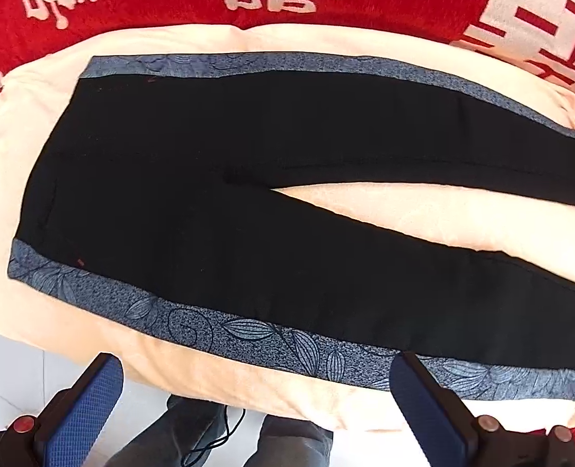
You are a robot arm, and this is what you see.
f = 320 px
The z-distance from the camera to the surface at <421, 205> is 315mm.
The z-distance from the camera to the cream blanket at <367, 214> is 316mm.
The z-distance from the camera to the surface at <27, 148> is 370mm.
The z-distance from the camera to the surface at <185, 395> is 330mm.
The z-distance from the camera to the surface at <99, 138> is 353mm.
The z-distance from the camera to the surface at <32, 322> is 327mm.
